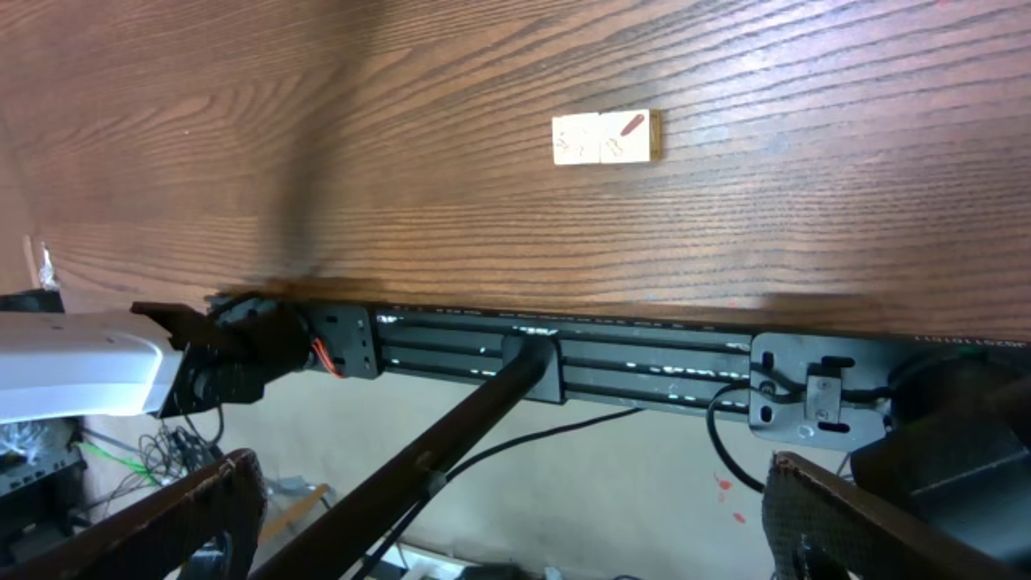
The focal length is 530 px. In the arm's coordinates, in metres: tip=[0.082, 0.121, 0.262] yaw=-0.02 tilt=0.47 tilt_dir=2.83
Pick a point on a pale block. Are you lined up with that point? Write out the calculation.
Pale block: at (632, 128)
Where the gripper would land: (702, 229)
Offset right in the picture ≈ -0.043 m
Offset up in the picture ≈ 0.061 m
Picture right, in the arm's axes = (cos(yaw), sin(yaw)) = (cos(-0.02), sin(-0.02)) = (1.000, -0.020)
Picture up, in the arm's axes = (-sin(yaw), cos(yaw)) = (0.020, 1.000)
Move = offset right × picture right + offset up × picture up = -0.043 × (1.000, -0.020) + 0.061 × (0.020, 1.000) = (-0.042, 0.062) m
New position = tip + move = (0.082, 0.121) + (-0.042, 0.062) = (0.040, 0.183) m
Distance to move = √((-0.042)² + 0.062²) = 0.075 m
Lined up (within 0.02 m)? 0.075 ≥ 0.02, so no
